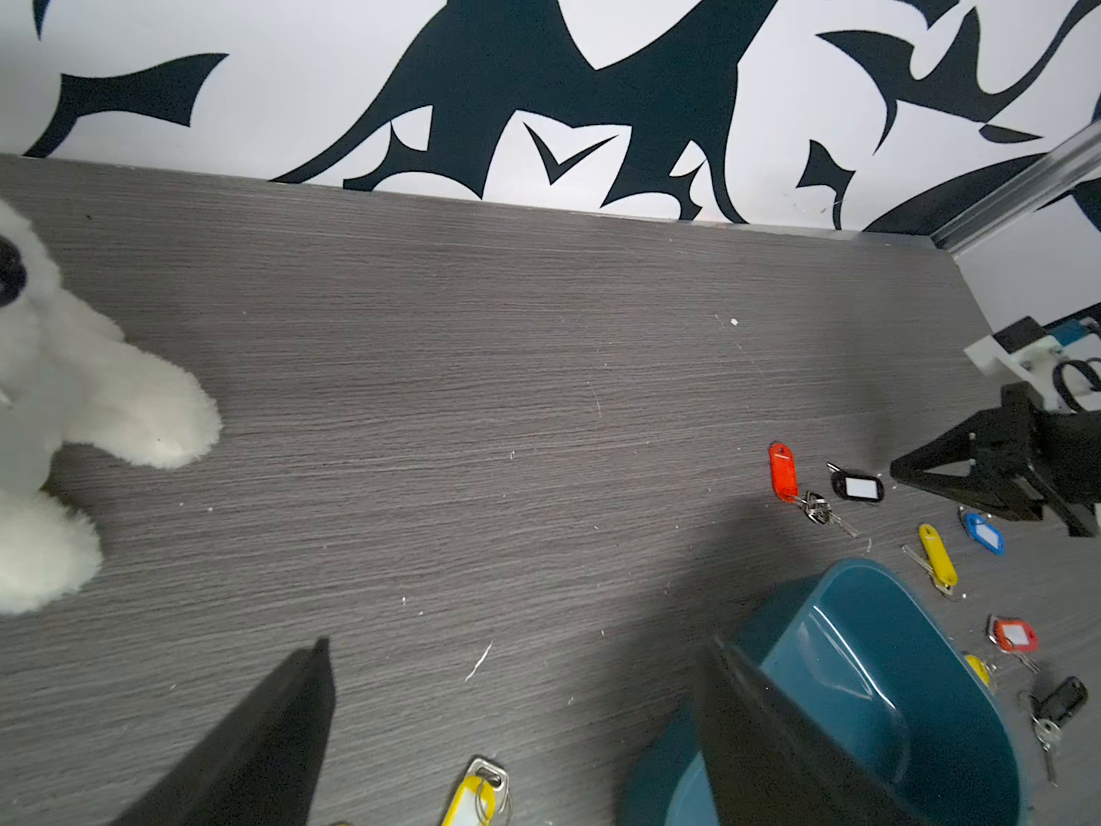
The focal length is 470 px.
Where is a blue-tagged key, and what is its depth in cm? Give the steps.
Pixel: (984, 531)
Opposite edges: (958, 512), (1003, 546)
Size in the image = √((1003 - 958)² + (546 - 512)²) = 56 px
Actual size ≈ 5.3 cm
Distance from the camera = focal length × actual size / size in the image = 470 × 5.3 / 56 = 44.5 cm
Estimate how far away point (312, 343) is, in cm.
33.5
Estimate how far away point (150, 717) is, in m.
0.233
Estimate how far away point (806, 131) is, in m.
0.457
